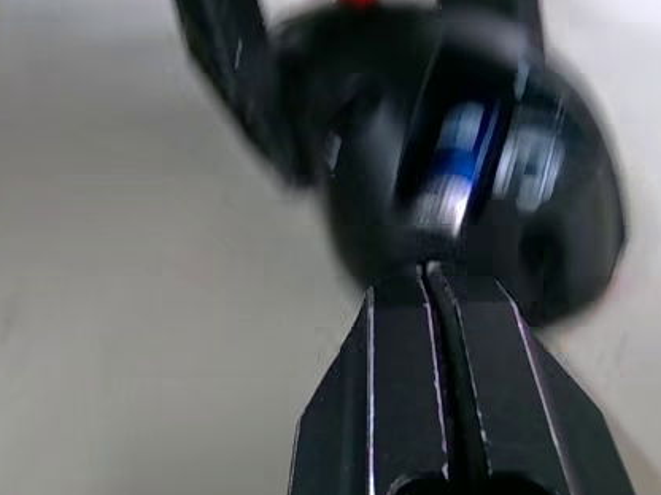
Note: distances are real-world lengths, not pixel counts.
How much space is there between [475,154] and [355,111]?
2.5 cm

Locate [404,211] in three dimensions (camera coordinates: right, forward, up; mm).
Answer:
(13, 111, 6)

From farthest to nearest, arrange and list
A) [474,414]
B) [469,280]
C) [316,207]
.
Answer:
[316,207] > [469,280] > [474,414]

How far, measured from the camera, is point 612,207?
0.111m

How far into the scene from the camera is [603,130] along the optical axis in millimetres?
115

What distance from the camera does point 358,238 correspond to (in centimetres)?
11.3

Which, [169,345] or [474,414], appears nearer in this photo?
[474,414]

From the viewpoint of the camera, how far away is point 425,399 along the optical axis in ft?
0.209

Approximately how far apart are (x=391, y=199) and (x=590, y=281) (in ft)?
0.126

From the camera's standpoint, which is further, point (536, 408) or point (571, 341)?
point (571, 341)

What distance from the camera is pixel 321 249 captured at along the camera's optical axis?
0.113m

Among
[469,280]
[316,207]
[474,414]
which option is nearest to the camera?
[474,414]

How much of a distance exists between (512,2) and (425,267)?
75mm

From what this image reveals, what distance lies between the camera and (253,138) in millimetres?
130

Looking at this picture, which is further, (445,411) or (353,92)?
(353,92)

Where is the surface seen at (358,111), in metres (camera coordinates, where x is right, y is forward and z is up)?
(0.005, 0.119, 0.026)

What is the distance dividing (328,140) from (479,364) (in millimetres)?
66

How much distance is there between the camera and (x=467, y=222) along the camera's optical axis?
0.348 ft

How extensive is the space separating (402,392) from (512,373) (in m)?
0.013

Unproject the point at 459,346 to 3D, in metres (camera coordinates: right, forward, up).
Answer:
(0.015, 0.072, -0.012)

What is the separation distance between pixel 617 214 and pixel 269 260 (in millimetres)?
65

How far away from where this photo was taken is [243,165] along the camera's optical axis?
4.94 inches

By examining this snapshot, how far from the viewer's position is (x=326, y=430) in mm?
65
